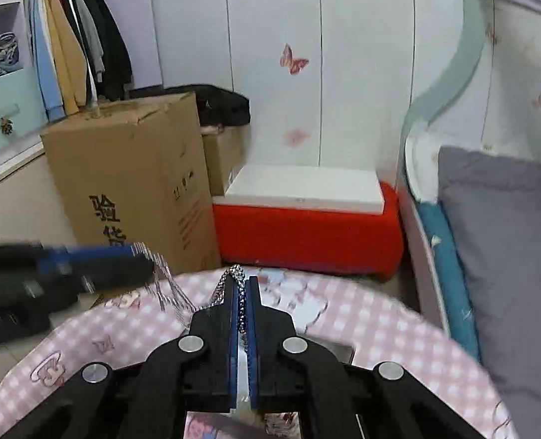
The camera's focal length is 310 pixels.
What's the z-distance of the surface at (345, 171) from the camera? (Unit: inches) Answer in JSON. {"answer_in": 53.5}
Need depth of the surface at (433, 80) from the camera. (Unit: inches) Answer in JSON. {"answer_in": 42.7}
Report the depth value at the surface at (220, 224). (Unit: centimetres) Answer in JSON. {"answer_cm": 122.8}
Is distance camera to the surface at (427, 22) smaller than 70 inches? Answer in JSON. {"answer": true}
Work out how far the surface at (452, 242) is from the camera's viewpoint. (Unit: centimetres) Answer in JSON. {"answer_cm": 83.2}
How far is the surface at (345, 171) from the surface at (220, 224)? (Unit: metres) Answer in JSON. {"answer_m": 0.605}
